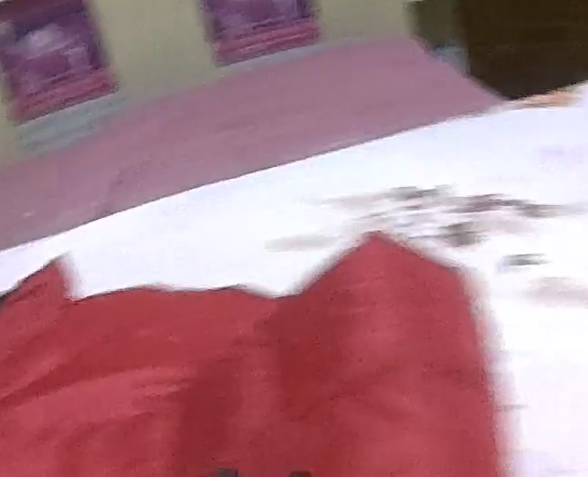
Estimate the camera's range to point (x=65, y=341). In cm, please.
37.1 cm
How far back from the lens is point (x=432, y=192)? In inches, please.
19.3 in
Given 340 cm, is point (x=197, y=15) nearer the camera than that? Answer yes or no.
yes
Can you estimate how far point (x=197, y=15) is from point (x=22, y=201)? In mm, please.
1050 mm
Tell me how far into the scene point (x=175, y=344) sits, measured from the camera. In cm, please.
35.8 cm
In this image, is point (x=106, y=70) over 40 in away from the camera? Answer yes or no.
yes
